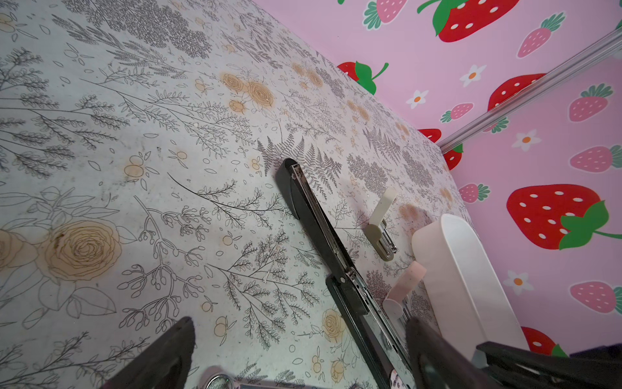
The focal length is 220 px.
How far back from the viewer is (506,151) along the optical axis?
70.2cm

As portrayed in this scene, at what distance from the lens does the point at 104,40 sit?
21.3 centimetres

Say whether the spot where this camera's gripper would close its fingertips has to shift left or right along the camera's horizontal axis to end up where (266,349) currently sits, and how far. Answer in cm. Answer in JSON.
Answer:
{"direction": "left", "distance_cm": 3.0}

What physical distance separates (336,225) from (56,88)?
0.299 meters

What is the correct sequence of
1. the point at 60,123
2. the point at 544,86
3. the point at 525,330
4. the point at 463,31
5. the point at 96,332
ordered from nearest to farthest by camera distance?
the point at 96,332, the point at 60,123, the point at 463,31, the point at 525,330, the point at 544,86

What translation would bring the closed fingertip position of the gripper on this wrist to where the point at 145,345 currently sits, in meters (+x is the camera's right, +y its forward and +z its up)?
(-0.104, 0.051, -0.037)

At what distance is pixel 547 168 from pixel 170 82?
0.924m

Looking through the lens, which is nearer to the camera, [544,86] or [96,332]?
[96,332]

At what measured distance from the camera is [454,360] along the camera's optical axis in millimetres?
67

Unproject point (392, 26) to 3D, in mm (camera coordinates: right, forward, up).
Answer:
(211, 509, 389)

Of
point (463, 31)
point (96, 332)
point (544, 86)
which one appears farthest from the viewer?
point (544, 86)

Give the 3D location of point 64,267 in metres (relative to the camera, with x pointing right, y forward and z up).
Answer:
(-0.151, 0.138, -0.037)

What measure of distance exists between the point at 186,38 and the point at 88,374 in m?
0.328

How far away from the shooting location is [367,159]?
0.436m

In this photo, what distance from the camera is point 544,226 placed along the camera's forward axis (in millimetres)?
598

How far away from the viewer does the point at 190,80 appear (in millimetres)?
255

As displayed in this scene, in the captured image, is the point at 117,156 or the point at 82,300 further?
the point at 117,156

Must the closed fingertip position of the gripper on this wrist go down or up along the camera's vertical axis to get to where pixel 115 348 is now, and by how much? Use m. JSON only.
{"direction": "down", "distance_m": 0.034}

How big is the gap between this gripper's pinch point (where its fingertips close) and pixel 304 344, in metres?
0.138

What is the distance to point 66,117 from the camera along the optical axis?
170 millimetres

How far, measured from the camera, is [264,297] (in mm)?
205

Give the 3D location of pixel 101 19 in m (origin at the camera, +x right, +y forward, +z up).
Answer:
(-0.202, 0.220, 0.174)

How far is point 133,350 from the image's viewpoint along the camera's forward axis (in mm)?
141

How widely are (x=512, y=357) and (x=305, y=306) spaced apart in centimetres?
16.1

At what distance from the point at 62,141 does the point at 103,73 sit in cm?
7.8

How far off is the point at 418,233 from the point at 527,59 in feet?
2.051

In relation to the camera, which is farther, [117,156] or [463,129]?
[463,129]
